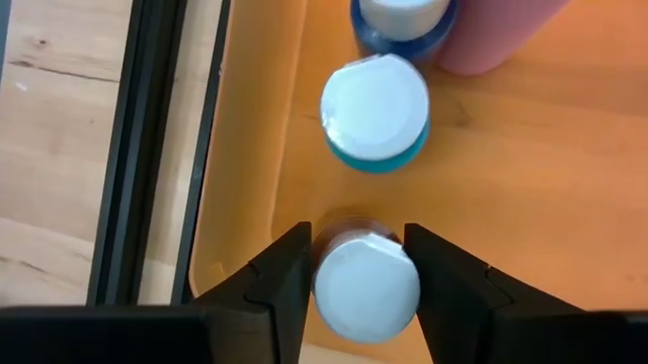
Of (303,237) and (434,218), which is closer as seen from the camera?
(303,237)

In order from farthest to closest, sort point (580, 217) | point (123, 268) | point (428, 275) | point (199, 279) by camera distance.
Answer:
point (123, 268) > point (580, 217) > point (199, 279) > point (428, 275)

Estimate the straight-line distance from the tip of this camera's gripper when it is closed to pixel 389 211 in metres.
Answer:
0.072

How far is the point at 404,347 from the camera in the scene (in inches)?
7.06

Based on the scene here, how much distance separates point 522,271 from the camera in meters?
0.167

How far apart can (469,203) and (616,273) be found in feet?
0.251

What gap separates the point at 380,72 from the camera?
78 mm

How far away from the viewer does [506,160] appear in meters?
0.165

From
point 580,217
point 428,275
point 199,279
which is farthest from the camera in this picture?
point 580,217

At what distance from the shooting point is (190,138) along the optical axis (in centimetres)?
19.6

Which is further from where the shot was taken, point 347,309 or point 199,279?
point 199,279

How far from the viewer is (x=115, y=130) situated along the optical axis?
0.641 ft

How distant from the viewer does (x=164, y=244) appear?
203 millimetres

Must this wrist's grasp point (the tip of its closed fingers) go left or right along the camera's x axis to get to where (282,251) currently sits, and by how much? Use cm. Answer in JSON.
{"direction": "left", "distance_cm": 2.1}

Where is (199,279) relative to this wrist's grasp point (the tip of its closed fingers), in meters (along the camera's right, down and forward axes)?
(-0.063, 0.021, 0.028)

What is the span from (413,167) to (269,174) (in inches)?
3.13

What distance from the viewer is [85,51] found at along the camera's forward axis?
0.205 m

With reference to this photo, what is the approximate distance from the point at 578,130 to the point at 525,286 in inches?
5.27

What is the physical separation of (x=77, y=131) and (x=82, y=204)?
0.047 m

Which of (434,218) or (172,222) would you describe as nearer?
(434,218)

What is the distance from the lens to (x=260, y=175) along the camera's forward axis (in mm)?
184

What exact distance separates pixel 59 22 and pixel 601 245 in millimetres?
337

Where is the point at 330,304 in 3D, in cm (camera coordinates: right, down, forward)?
(0.1, 3.0, 8.2)

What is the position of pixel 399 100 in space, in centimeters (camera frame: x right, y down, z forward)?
(1.7, -2.0, 7.8)

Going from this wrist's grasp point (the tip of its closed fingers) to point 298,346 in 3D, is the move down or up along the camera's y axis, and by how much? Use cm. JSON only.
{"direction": "down", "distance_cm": 2.4}

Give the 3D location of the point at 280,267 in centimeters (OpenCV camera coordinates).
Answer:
(-1.0, 1.8, 7.3)

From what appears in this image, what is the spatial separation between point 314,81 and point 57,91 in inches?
6.73
